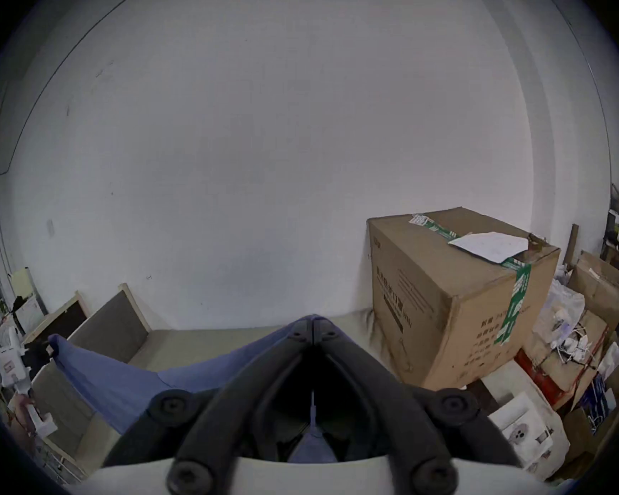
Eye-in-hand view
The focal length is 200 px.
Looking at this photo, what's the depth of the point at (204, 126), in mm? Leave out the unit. 702
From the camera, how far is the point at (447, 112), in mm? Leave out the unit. 673
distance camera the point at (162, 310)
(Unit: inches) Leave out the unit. 40.7
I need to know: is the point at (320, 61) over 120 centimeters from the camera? No
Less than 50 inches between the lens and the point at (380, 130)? Yes
